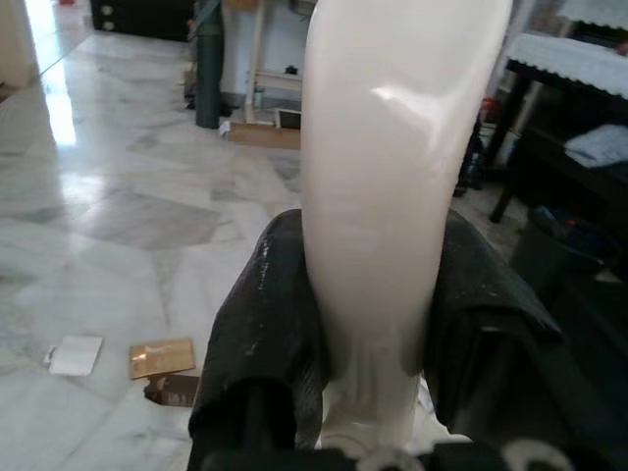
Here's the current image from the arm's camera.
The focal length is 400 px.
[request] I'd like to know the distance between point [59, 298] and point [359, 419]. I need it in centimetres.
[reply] 115.5
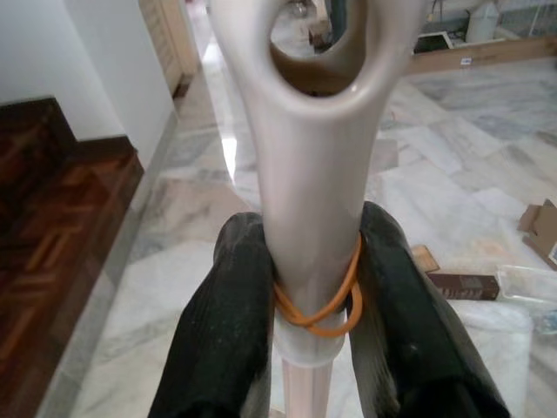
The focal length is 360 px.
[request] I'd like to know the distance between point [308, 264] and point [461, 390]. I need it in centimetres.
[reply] 4.6
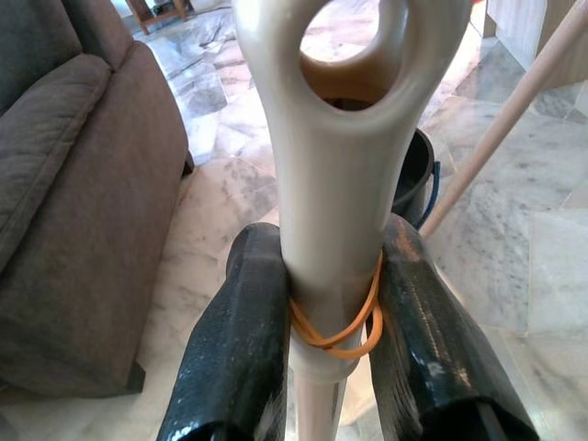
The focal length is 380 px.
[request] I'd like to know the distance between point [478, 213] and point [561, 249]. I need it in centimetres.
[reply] 19.3
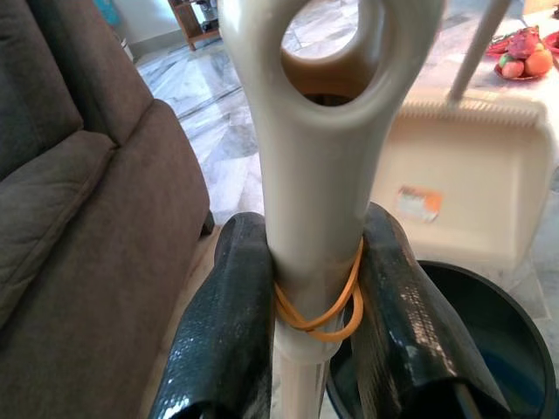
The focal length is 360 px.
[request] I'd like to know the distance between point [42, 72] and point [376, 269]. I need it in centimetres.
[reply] 76.8
